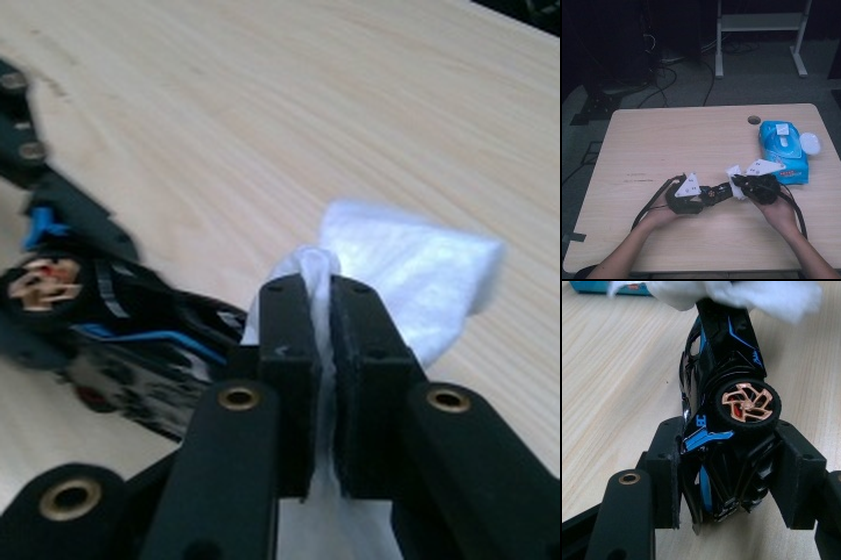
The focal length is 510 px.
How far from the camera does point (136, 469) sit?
163mm

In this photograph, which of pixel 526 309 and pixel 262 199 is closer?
pixel 526 309

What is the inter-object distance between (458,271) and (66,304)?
0.094 m

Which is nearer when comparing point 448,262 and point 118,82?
point 448,262

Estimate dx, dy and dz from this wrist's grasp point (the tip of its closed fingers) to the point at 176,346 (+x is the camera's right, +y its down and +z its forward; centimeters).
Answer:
(-3.1, 1.0, 1.6)

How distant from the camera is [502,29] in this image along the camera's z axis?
0.403 meters

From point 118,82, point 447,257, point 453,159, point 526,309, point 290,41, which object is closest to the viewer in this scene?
point 447,257

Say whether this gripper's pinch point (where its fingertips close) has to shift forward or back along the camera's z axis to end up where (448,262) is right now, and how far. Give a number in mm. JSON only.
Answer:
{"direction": "back", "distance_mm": 19}

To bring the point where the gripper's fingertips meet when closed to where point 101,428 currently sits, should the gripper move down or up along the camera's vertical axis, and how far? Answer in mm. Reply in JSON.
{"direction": "down", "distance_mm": 44}

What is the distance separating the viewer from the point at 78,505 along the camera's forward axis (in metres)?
0.054

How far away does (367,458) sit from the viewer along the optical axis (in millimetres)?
74

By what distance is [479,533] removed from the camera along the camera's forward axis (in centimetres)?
4.8

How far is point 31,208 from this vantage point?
0.467 ft

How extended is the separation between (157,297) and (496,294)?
0.509ft

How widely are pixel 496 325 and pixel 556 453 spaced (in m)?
0.054

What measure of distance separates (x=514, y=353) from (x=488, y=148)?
0.141 meters

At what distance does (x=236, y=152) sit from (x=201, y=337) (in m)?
0.170

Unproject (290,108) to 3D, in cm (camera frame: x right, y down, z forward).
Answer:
(0.6, -10.3, 30.6)

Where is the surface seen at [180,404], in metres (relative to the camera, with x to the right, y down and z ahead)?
(-0.028, 0.035, 0.140)

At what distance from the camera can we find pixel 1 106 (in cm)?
14.9

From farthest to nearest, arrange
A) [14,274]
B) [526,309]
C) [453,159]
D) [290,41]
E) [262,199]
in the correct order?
1. [290,41]
2. [453,159]
3. [262,199]
4. [526,309]
5. [14,274]

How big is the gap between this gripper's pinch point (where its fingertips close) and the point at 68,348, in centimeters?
6.9

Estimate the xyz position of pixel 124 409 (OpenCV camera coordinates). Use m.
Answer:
(-0.050, 0.041, 0.160)

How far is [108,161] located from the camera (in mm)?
261

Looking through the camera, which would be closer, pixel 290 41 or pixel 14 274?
pixel 14 274

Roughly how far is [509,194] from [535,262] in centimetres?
4.8

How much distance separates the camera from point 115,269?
138 millimetres
